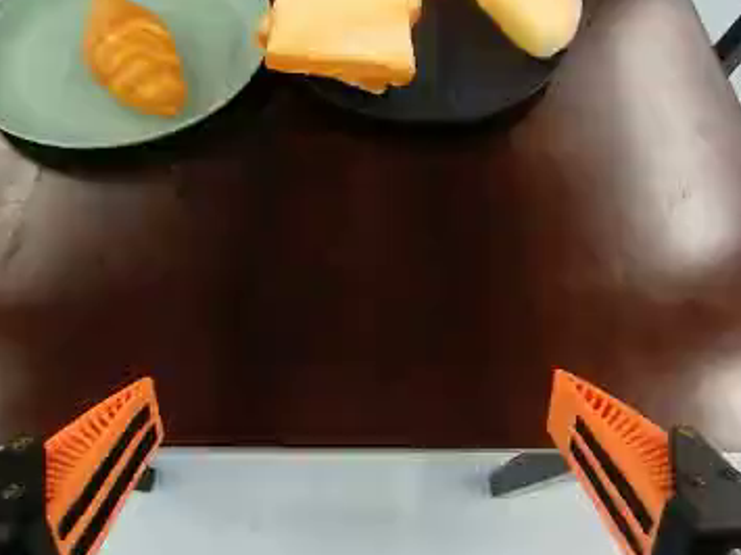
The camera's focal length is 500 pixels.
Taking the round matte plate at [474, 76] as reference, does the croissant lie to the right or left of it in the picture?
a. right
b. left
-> b. left
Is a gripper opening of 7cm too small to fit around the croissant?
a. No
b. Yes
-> b. Yes
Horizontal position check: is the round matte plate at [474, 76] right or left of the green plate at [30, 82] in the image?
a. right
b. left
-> a. right
